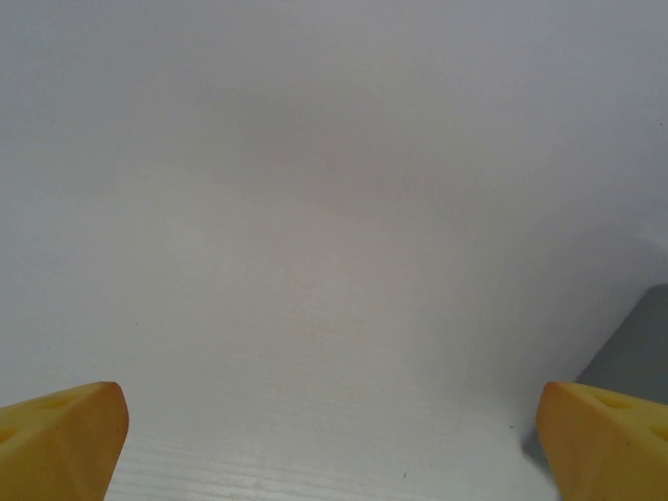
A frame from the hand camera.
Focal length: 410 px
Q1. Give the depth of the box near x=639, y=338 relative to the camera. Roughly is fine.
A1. 26 cm

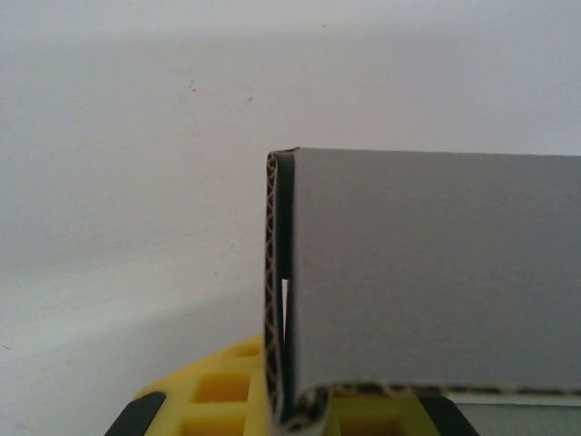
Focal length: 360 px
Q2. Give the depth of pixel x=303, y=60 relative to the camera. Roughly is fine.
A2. 25 cm

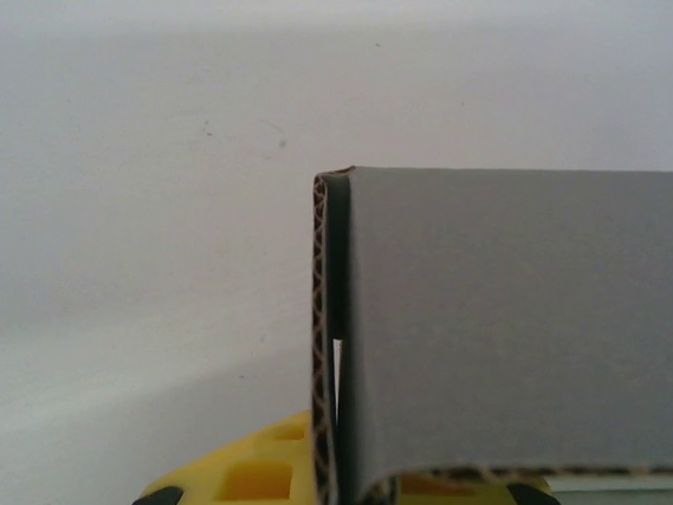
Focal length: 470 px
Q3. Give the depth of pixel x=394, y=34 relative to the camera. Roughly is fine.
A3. 27 cm

